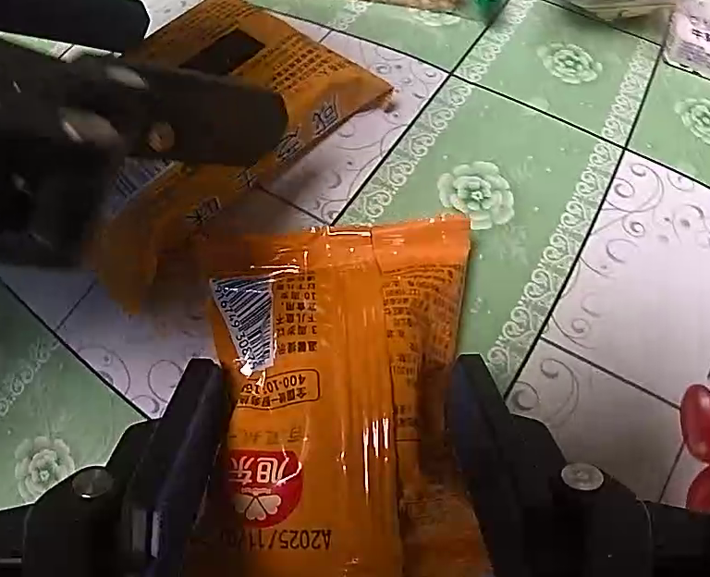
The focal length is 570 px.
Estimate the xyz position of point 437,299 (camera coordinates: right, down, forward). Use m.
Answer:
(0.018, 0.003, 0.126)

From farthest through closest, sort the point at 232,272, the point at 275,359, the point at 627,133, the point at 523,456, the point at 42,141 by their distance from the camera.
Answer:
the point at 627,133 > the point at 232,272 > the point at 275,359 > the point at 523,456 > the point at 42,141

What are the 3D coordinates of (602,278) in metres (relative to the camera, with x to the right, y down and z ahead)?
(0.064, -0.001, 0.138)

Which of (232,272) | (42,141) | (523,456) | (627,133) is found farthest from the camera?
(627,133)

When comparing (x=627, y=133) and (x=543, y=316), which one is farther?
(x=627, y=133)

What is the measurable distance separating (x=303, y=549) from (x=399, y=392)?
0.115 feet

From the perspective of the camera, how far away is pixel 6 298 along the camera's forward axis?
14.8 cm

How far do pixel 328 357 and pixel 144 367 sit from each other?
0.180 ft

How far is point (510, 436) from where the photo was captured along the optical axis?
0.088 m

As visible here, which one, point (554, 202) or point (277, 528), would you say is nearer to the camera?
point (277, 528)

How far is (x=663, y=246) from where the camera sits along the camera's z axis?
14.0 centimetres

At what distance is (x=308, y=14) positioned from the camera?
19.1 centimetres

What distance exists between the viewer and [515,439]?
0.289ft

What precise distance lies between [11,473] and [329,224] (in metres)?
0.110

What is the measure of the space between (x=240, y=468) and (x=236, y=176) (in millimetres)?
77

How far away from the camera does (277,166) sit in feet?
0.504

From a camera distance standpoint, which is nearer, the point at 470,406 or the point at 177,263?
the point at 470,406

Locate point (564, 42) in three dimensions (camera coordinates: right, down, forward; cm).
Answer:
(7.5, -8.5, 17.8)

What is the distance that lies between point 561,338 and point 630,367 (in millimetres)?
20

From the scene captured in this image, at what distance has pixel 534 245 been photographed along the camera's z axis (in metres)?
0.144

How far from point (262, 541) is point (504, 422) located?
0.048 metres

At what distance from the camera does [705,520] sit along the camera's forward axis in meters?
0.069

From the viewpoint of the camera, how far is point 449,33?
0.595 ft
